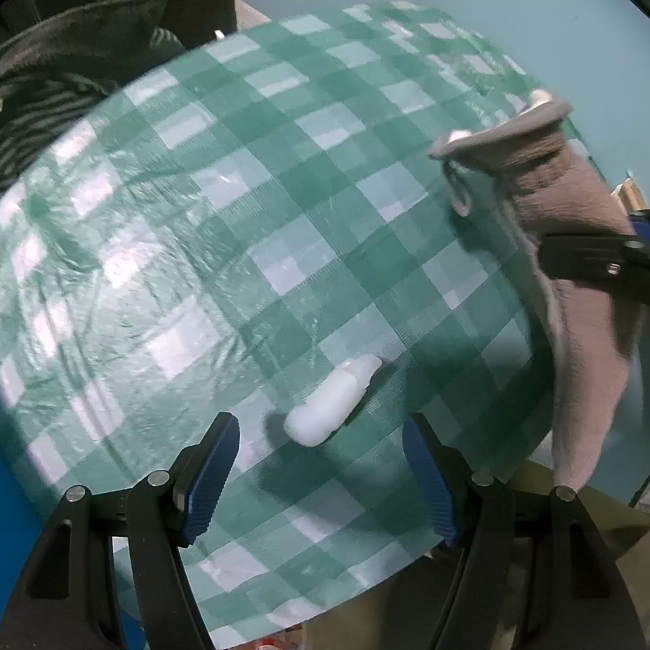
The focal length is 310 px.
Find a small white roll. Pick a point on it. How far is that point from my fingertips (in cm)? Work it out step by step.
Where the fingertips would meet: pixel (318, 416), depth ~ 13.1 cm
Small white roll: pixel (331, 400), depth ~ 13.2 cm
Ahead = object depth - fingertip depth = 13.2 - 13.1 = 0.1 cm
Right of the fingertips ~ 0.6 cm
Down from the fingertips ~ -0.7 cm
Total distance = sqrt(ahead**2 + right**2 + down**2) = sqrt(0.1**2 + 0.6**2 + (-0.7)**2) = 0.9 cm
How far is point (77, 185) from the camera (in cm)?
13.5
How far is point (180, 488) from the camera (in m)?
0.07
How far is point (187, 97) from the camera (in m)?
0.15
